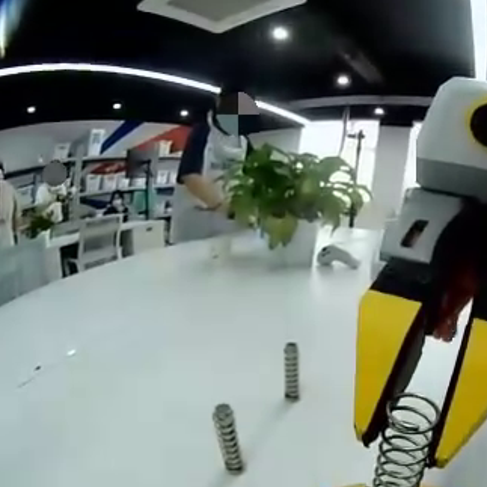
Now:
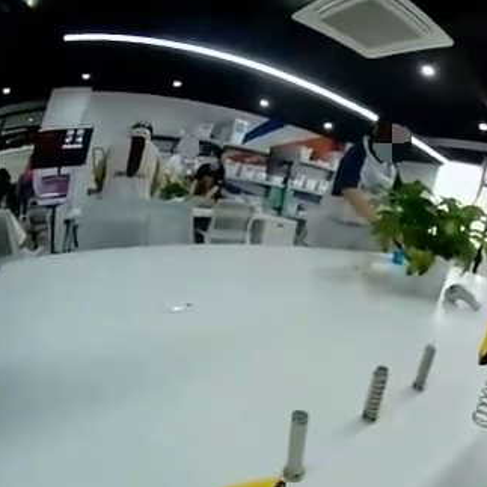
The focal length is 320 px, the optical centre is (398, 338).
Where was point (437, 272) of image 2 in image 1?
[303, 237]
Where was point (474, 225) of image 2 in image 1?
[335, 177]
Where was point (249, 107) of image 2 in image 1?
[103, 114]
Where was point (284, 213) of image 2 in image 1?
[151, 215]
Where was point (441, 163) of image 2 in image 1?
[302, 125]
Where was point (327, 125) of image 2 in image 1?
[183, 113]
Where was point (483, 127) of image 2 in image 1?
[343, 81]
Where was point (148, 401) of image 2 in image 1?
out of view
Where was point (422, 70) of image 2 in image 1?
[275, 34]
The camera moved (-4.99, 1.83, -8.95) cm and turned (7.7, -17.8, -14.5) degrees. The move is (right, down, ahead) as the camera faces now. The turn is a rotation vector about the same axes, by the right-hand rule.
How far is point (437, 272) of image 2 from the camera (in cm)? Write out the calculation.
In image 1: (303, 237)
Lens distortion: too large to triangulate
Depth ≈ 91.3 cm
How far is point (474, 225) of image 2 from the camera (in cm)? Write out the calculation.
In image 1: (335, 177)
Lens distortion: too large to triangulate
Depth ≈ 88.5 cm
